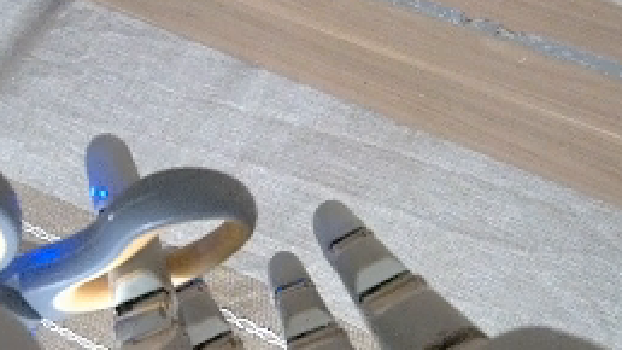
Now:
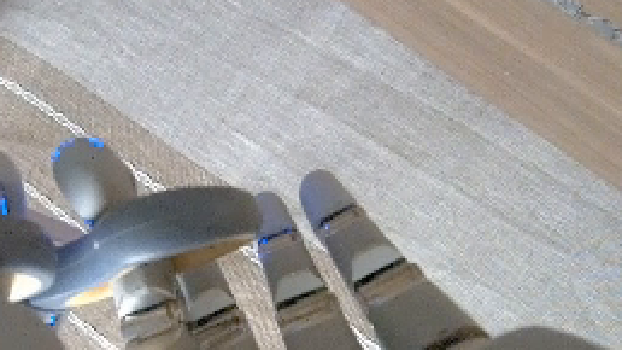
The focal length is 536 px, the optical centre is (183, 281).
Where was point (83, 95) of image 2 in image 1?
[40, 198]
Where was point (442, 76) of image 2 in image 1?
[368, 114]
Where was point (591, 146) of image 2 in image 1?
[516, 144]
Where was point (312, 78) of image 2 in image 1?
[251, 140]
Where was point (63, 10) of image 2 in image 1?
[13, 127]
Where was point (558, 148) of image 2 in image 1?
[488, 156]
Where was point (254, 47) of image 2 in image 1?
[193, 123]
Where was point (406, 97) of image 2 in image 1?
[340, 139]
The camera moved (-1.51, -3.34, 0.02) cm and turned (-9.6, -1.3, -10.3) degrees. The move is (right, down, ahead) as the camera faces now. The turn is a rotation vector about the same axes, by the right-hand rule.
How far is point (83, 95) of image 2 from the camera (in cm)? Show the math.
Same point in image 1: (40, 198)
Lens distortion: small, but non-square pixels can throw off triangulation
Estimated depth ≈ 75.8 cm
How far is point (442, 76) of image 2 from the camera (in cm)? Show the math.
Same point in image 1: (368, 114)
Lens distortion: small, but non-square pixels can throw off triangulation
Estimated depth ≈ 60.6 cm
